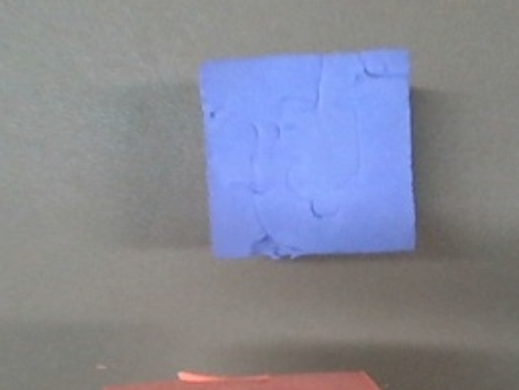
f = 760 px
(1) For a two-finger grasp, how wide is the purple-blue block?
Solution: 0.059 m
(2) The purple-blue block is how far from the camera?
Solution: 0.223 m
